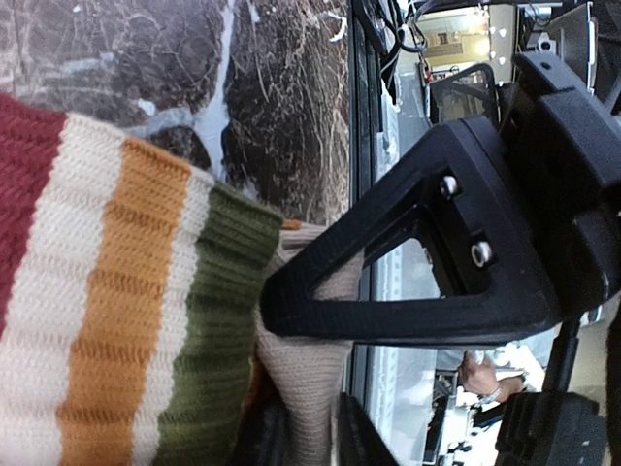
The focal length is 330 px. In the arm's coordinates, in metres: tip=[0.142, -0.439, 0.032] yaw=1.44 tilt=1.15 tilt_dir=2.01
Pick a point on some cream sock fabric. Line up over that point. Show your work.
Cream sock fabric: at (305, 366)
Where the gripper would land: (309, 407)
Gap right in the image ≈ -0.006 m
Gap up in the image ≈ 0.015 m
Image right, in the arm's axes = (cos(yaw), sin(yaw)) = (cos(1.44), sin(1.44)) = (0.130, 0.991)
Image up, in the arm's axes = (-sin(yaw), cos(yaw)) = (-0.991, 0.130)
Move = gap right · image right + gap up · image up = -0.006 · (0.130, 0.991) + 0.015 · (-0.991, 0.130) = (-0.016, -0.004) m
Goal = tip + move = (0.142, -0.439) + (-0.016, -0.004) = (0.126, -0.443) m
Length of the move = √((-0.016)² + (-0.004)²) = 0.016 m
Lined up before moving (within 0.02 m)? 0.016 < 0.02, so yes
